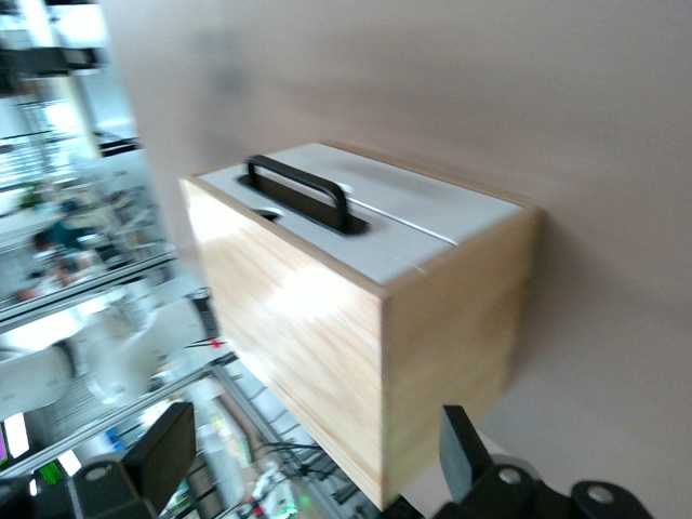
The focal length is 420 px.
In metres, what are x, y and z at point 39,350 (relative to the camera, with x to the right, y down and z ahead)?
(-0.683, 0.198, 0.915)

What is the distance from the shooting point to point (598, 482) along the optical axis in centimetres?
10.0

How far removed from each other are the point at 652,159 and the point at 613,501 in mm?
291

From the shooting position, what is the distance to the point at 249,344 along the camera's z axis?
1.770 feet

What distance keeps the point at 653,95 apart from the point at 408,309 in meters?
0.224

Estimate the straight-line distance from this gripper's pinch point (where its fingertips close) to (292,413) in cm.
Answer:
36.8

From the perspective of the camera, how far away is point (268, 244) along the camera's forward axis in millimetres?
374

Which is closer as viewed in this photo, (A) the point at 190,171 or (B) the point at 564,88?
(B) the point at 564,88

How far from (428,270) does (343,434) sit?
20.2 centimetres

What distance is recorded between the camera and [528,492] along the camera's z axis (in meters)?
0.098

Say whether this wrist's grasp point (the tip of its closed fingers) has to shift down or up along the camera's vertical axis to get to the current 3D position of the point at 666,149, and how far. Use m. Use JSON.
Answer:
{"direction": "up", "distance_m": 0.138}

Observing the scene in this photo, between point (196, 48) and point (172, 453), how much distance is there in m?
0.863

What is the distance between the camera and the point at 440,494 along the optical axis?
2.376 ft

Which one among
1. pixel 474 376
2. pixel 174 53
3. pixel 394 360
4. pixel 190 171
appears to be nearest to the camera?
pixel 394 360

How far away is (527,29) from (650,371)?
0.306 metres

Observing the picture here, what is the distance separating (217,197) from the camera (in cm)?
44.0

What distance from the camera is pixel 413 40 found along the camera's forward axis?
0.420 metres

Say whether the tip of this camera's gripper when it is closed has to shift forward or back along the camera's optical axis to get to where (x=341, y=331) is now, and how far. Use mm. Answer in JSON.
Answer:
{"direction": "forward", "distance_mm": 166}

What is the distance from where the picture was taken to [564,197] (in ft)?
1.178

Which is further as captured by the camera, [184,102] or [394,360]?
[184,102]

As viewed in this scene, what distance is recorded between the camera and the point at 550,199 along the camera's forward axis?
1.215ft

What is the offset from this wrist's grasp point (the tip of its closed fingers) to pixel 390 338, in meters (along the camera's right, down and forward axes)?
(0.041, -0.004, 0.135)

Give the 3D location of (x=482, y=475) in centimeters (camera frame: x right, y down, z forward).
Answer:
(3.5, 5.6, 10.9)

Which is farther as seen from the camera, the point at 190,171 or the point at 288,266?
the point at 190,171

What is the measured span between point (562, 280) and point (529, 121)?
5.88 inches

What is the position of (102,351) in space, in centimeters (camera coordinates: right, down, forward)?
(-52.9, 19.4, 89.0)

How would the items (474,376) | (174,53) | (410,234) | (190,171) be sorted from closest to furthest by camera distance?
(410,234)
(474,376)
(174,53)
(190,171)
